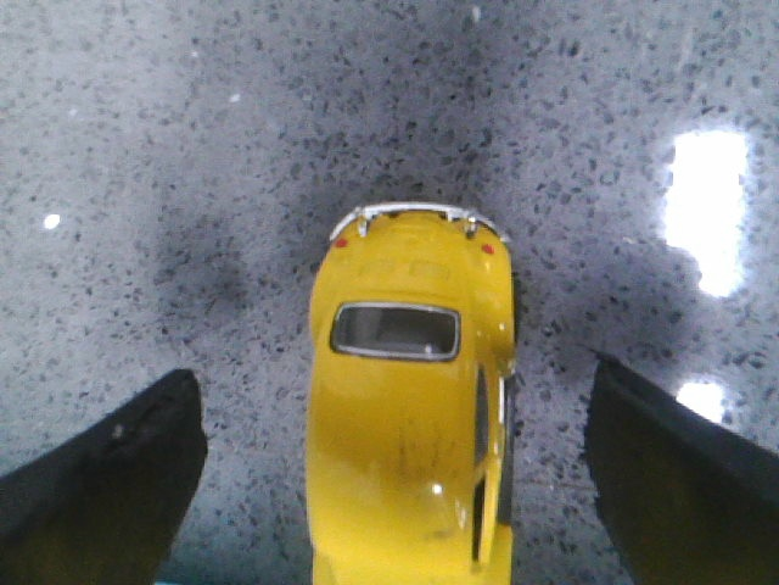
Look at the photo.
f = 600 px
The three-part move needed to put the fingertips on the yellow beetle is 0.4 centimetres to the right, 0.5 centimetres up and 0.7 centimetres back.
